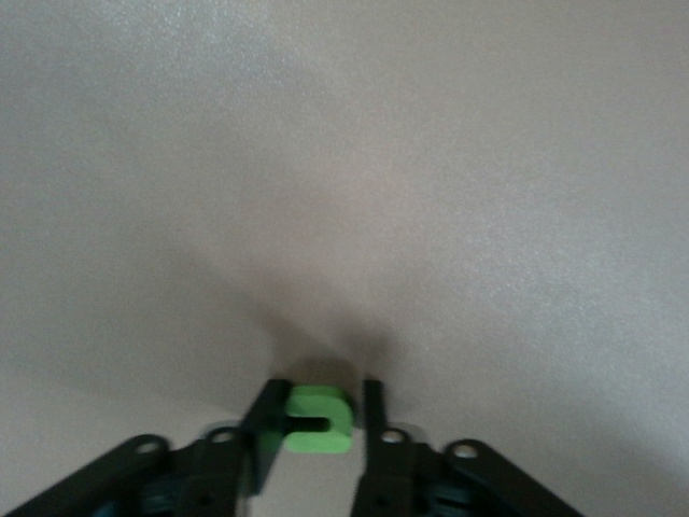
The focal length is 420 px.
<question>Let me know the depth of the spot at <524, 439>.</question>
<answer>It's about 15.8 cm away.</answer>
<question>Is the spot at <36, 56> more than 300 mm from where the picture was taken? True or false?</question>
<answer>False.</answer>
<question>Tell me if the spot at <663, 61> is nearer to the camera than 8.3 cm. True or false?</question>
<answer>False.</answer>
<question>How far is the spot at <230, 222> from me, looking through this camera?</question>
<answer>Its depth is about 14.1 cm.</answer>
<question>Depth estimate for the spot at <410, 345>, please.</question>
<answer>The camera is 15.0 cm from the spot at <410, 345>.</answer>
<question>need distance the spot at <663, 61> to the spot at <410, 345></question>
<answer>About 12.4 cm apart.</answer>
